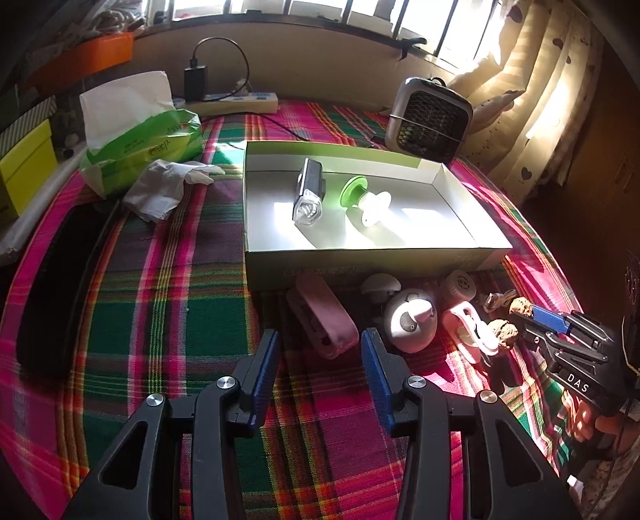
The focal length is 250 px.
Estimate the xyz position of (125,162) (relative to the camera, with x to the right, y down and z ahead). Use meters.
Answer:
(-0.181, -0.103, 0.160)

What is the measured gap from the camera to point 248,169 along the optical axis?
22.5 cm

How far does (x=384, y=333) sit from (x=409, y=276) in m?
0.052

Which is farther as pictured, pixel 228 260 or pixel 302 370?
pixel 228 260

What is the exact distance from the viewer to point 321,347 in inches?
5.00

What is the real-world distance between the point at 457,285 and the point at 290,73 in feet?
1.883

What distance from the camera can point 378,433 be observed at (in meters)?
0.112

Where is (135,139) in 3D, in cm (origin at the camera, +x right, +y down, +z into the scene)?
(-19.2, -14.0, 17.6)

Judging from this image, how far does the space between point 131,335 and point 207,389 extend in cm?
8.8

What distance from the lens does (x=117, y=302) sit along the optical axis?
123 mm

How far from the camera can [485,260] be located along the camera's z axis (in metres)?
0.189

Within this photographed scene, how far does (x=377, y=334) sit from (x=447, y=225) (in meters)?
0.192

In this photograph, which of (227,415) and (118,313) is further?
(118,313)

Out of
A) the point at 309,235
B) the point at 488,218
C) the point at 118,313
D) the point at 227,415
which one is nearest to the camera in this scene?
the point at 227,415

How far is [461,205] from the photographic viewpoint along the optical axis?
24.9 cm

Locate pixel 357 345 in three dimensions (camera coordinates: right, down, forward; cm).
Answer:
(2.3, 4.4, 14.3)

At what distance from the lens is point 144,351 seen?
112mm

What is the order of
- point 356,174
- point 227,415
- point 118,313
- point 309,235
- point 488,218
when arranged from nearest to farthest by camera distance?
1. point 227,415
2. point 118,313
3. point 309,235
4. point 488,218
5. point 356,174

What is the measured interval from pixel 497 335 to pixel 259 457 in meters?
0.173

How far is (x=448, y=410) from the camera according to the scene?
64 millimetres

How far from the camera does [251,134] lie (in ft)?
0.951

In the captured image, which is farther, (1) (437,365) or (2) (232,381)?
(1) (437,365)

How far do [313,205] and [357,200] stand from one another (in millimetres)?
53
